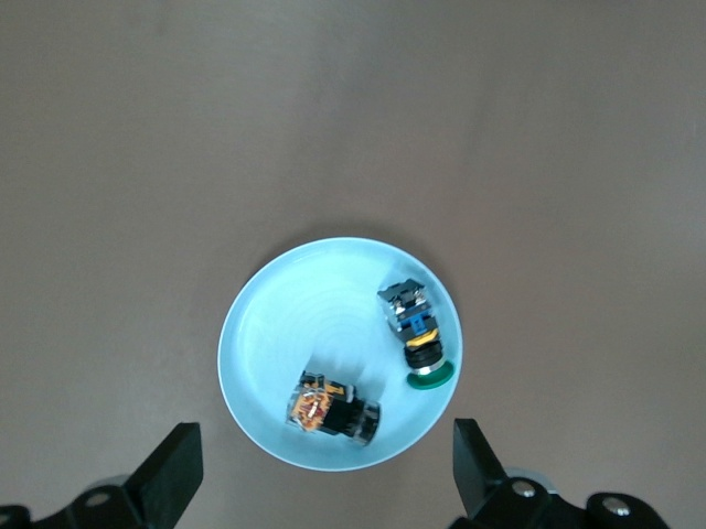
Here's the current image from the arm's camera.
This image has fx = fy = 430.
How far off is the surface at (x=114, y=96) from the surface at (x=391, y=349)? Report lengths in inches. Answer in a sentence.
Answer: Between the surface at (x=391, y=349) and the surface at (x=114, y=96), the distance is 11 in.
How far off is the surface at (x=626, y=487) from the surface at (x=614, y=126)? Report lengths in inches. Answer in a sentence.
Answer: Between the surface at (x=614, y=126) and the surface at (x=626, y=487), the distance is 13 in.
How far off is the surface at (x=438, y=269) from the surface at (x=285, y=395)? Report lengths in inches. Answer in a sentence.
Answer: Between the surface at (x=285, y=395) and the surface at (x=438, y=269), the distance is 6 in.
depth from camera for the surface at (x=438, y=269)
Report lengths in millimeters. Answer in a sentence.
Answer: Looking through the camera, the surface at (x=438, y=269) is about 341 mm away.
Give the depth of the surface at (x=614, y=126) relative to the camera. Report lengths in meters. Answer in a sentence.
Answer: The depth of the surface at (x=614, y=126) is 0.34 m.
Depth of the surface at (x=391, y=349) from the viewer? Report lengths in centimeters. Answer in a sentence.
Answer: The surface at (x=391, y=349) lies at roughly 34 cm from the camera.
